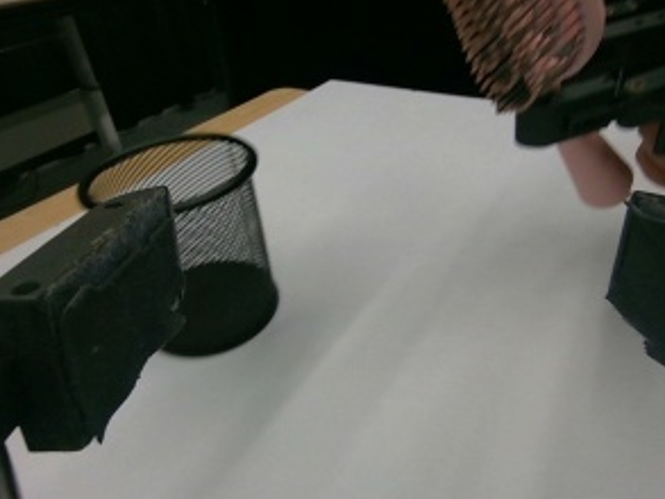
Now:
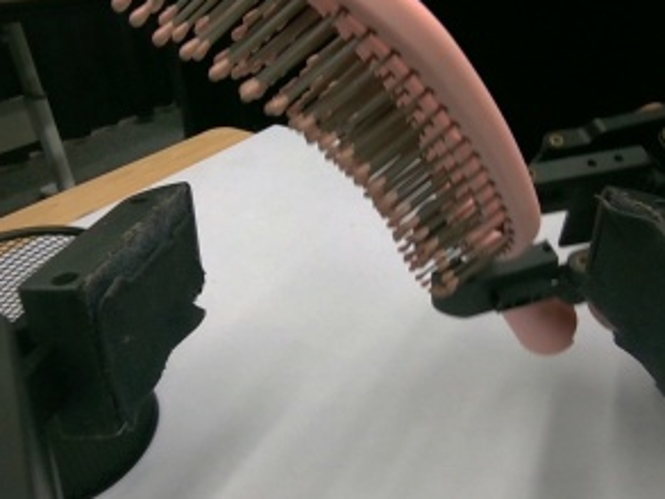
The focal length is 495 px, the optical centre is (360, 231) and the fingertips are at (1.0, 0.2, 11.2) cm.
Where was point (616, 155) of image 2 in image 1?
[659, 14]
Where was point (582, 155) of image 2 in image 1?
[630, 18]
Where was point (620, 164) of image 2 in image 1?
[663, 20]
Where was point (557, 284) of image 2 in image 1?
[617, 108]
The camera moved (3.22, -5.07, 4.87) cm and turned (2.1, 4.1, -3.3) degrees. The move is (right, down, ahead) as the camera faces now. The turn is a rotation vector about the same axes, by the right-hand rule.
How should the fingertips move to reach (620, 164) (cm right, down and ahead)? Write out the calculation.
Match in image 1: (663, 20)
Lens distortion: small
With the camera's turn undone = (663, 20) rotated by (-2.1, -4.1, 3.3) degrees = (623, 65)
Disparity in y = 65 − 164 = -99 px
Pixels from centre = 65 − 231 = -166 px
Depth = (focal length × move down − pixels from centre × move ahead) ÷ disparity = (495 × (-5.07) − (-166) × 4.87) ÷ (-99) = (-2509.65 − (-808.42)) ÷ (-99) = -1701.23 ÷ (-99) = 17.2 cm
Right of the camera = (x − centre x) × depth ÷ focal length = (620 − 360) × 17.2 ÷ 495 = 9.0 cm
Down from the camera = (y − centre y) × depth ÷ focal length = (164 − 231) × 17.2 ÷ 495 = -2.3 cm
Offset = (right, down, depth) − fingertips = (9.0, -2.3, 17.2) − (1.0, 0.2, 11.2) = (8.0, -2.5, 6.0) cm
Is that point where the fingertips would close? no
